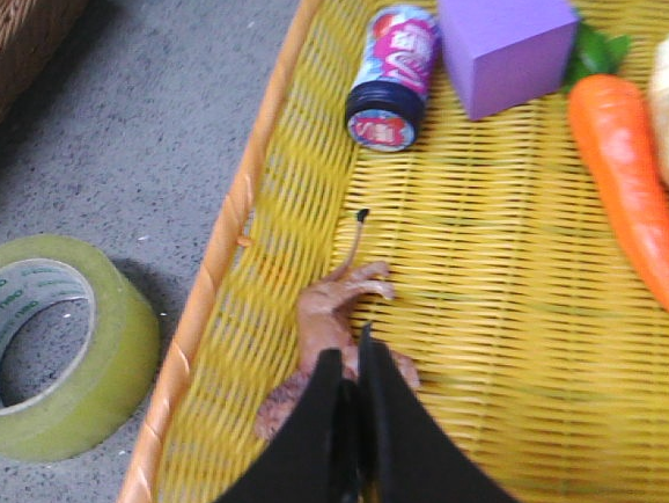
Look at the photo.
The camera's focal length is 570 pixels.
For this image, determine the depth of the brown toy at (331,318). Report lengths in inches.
11.1 in
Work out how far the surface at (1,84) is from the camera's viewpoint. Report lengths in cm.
38.5 cm
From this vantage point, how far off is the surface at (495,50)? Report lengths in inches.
12.2 in
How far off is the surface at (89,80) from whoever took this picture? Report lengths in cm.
43.2 cm
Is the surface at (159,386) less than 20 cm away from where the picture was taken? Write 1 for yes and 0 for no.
0
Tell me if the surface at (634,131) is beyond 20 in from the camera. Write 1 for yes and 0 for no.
0
